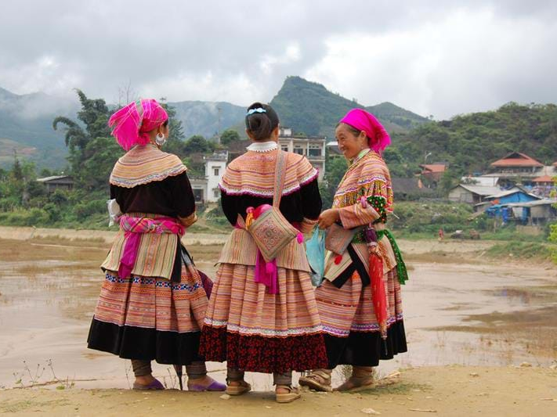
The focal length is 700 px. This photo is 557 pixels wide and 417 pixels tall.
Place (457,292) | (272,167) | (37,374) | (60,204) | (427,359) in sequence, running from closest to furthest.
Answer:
1. (272,167)
2. (37,374)
3. (427,359)
4. (457,292)
5. (60,204)

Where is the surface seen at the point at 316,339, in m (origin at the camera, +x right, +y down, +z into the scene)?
(0.26, 0.89, 4.82)

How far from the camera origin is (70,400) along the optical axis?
4871mm

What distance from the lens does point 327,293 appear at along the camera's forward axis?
18.1 ft

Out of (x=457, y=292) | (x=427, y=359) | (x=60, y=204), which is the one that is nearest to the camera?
(x=427, y=359)

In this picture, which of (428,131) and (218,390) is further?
(428,131)

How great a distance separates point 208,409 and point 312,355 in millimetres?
786

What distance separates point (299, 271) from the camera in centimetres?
489

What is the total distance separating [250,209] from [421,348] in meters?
8.18

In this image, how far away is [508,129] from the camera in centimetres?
7177

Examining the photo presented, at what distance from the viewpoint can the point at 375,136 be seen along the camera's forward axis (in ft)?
18.9

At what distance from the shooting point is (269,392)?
5.18 meters

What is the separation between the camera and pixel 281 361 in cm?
472

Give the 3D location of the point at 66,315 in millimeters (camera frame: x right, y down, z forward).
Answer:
(-4269, 2158, 14098)

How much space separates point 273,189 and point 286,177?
0.12m

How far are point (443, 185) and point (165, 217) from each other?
49.4m

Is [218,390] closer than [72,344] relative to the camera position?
Yes

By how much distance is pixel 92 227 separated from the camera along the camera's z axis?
143 feet

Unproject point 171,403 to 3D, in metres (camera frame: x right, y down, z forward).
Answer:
(-0.72, 1.31, 4.71)

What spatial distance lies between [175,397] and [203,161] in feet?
150

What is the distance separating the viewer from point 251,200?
4892mm

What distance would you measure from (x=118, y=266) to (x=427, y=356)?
7.43m

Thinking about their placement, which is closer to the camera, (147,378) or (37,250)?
(147,378)
